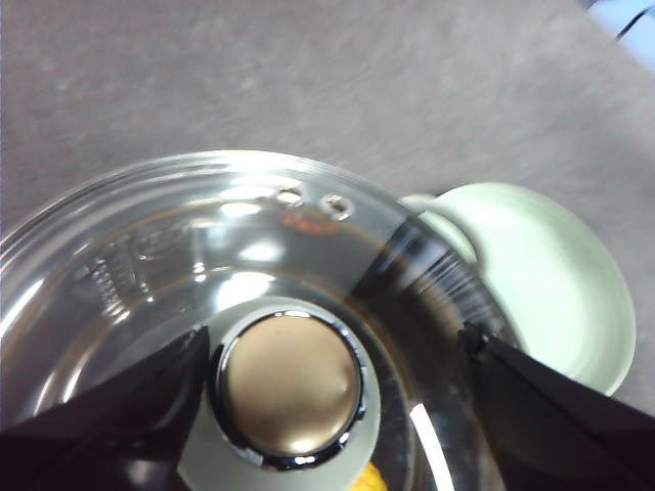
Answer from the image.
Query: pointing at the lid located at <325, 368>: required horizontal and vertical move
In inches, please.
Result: left by 0.1 inches / down by 0.3 inches
